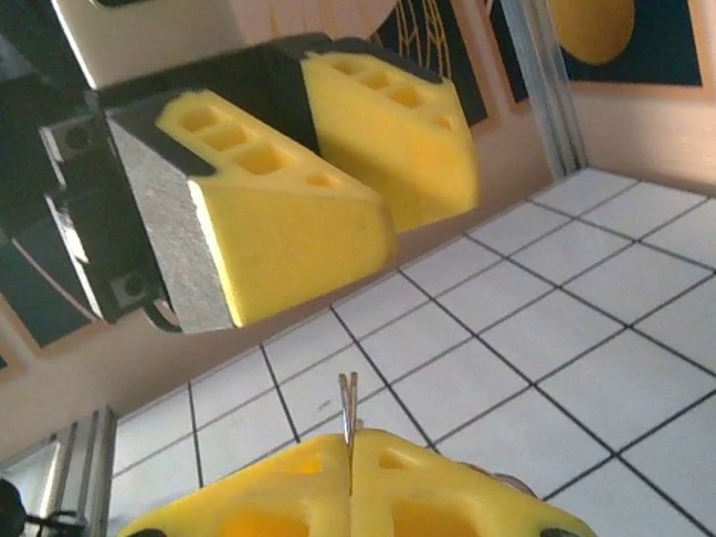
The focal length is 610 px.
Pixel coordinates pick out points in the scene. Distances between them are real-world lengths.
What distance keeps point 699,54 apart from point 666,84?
0.201 ft

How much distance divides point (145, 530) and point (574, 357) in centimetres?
50.9

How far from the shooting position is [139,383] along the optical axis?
78.2 cm

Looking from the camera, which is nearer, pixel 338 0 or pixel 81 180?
pixel 81 180

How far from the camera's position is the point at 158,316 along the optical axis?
18.7 cm

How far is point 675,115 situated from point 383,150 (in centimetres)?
64.0

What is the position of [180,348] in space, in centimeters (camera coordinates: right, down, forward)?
(-23.2, 10.4, 78.7)

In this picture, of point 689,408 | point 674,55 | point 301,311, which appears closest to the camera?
point 689,408

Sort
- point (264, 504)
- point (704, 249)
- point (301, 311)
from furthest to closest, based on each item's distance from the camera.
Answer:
point (301, 311) > point (704, 249) > point (264, 504)

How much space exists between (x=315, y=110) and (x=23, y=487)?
70.7cm

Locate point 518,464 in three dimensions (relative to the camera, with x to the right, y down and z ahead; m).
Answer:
(0.118, 0.144, 0.454)

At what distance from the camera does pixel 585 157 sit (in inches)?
33.98

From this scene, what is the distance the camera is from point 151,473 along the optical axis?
621 millimetres

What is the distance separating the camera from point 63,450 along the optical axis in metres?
0.724

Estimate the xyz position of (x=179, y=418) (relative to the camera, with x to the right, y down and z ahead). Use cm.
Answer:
(-20.5, 17.1, 68.9)

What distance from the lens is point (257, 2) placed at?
69.5 centimetres

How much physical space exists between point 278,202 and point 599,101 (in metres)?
0.764

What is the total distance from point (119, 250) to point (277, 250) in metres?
0.069

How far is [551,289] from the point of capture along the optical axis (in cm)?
62.3

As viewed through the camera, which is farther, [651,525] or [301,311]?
[301,311]

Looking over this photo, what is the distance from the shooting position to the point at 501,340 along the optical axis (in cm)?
58.6

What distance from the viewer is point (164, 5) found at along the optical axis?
15.8cm

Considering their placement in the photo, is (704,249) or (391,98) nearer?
(391,98)
